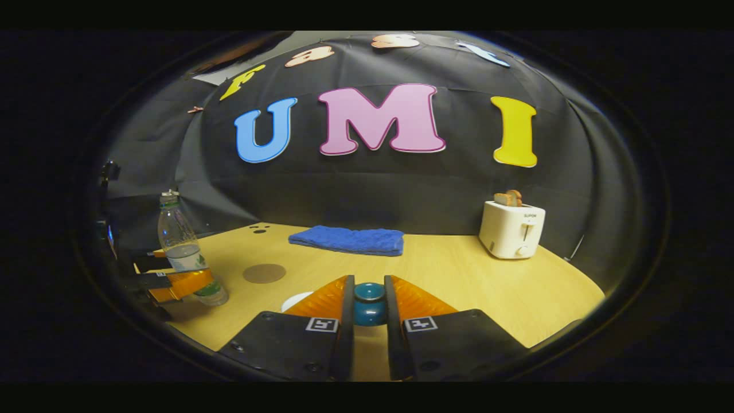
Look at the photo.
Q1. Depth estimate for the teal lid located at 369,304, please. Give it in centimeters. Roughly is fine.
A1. Somewhere near 11 cm.

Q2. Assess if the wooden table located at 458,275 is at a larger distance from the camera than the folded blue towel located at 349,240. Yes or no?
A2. No.

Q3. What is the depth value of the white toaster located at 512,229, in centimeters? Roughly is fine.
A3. Roughly 29 cm.

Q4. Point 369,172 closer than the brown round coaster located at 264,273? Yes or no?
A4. No.

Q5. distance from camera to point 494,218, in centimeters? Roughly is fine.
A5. It's roughly 35 cm from the lens.

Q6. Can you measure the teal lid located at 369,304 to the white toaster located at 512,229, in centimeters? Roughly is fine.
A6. Close to 39 cm.

